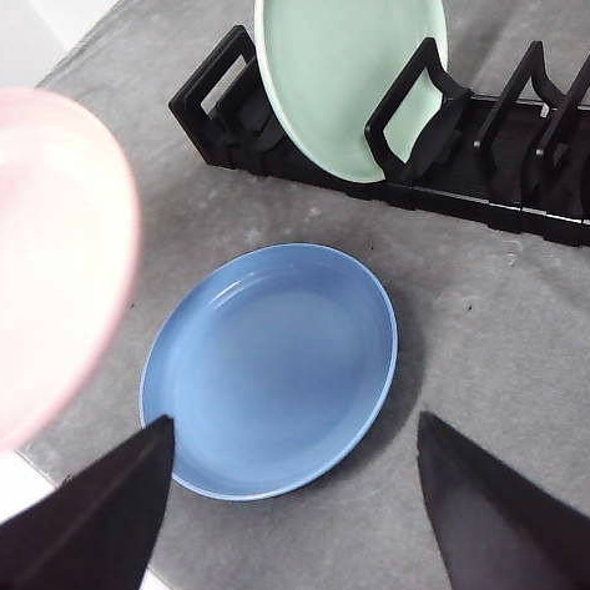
What translation of the gripper, in its own frame, lands the fingertips on the black plate rack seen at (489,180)? Report lengths in centimeters.
Relative to the jaws and in their own frame, the black plate rack is 13.4 cm right, 0.7 cm up and 28.6 cm forward.
how far is the pink plate seen at (13,236) away from the gripper tips
Report lengths in centimeters.
Measured from the fingertips, the pink plate seen at (13,236) is 21.2 cm away.
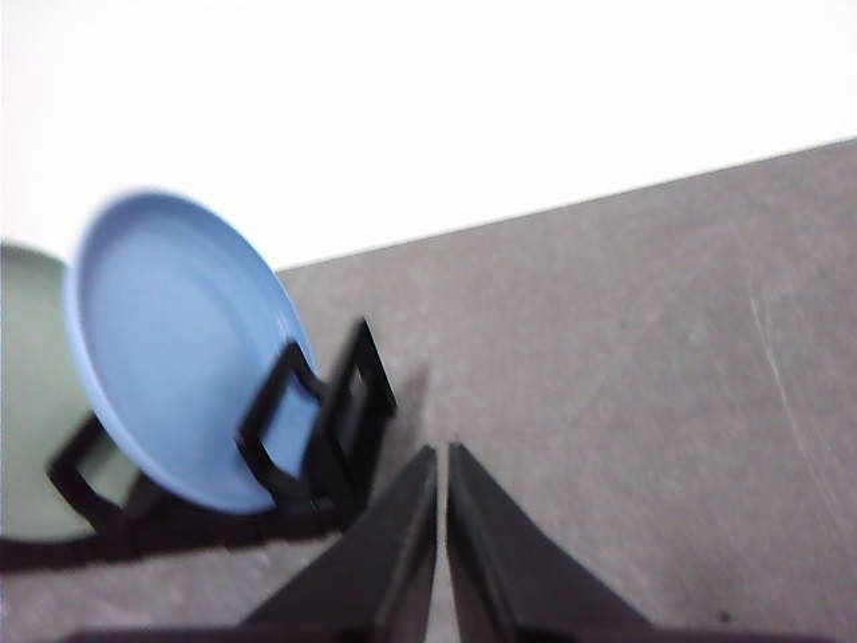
how far is the green plate seen at (46,405) away from the gripper tips
Report lengths in centimeters.
Measured from the fingertips, the green plate seen at (46,405) is 39.3 cm away.
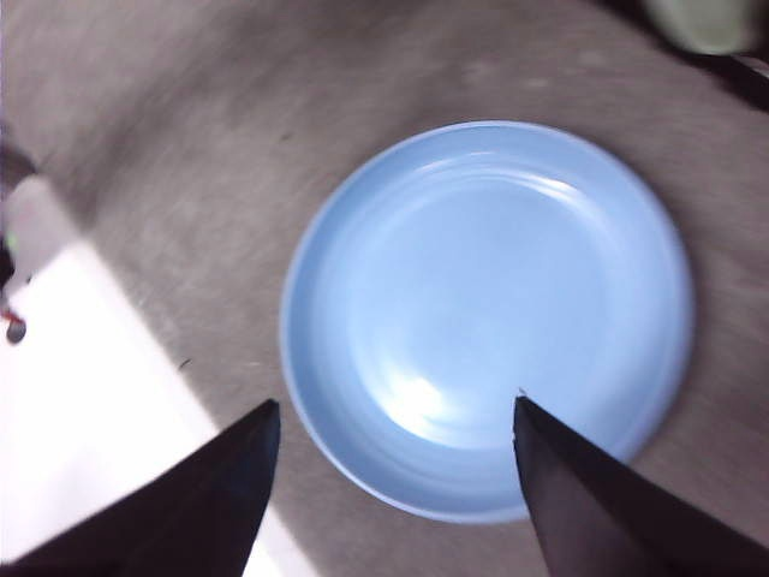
how far is the blue plate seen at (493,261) away from the gripper tips
Report lengths in centimeters.
Measured from the fingertips, the blue plate is 17.6 cm away.
